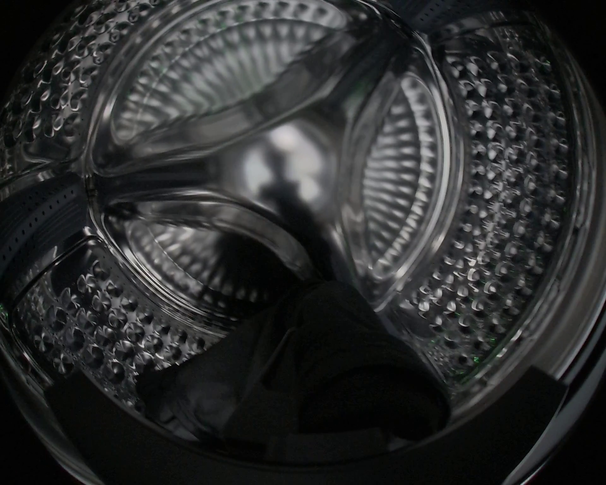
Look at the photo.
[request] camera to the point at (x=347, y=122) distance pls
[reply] 119 millimeters.
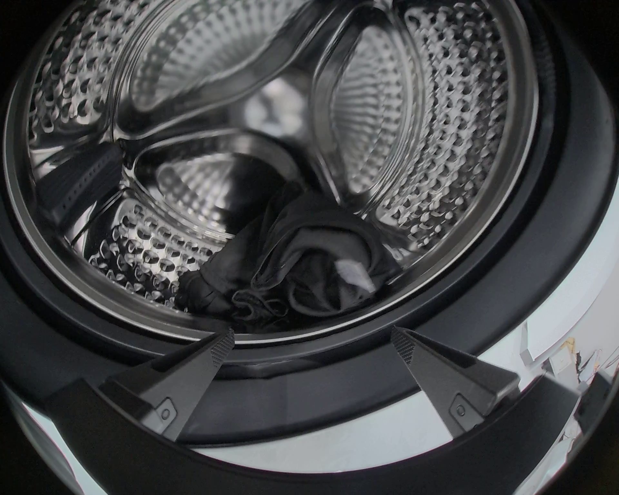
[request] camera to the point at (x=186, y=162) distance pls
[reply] 196 millimeters.
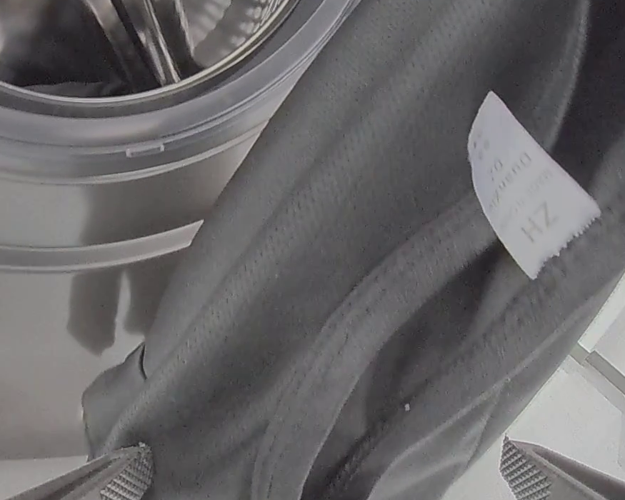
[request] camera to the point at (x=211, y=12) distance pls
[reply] 432 millimeters.
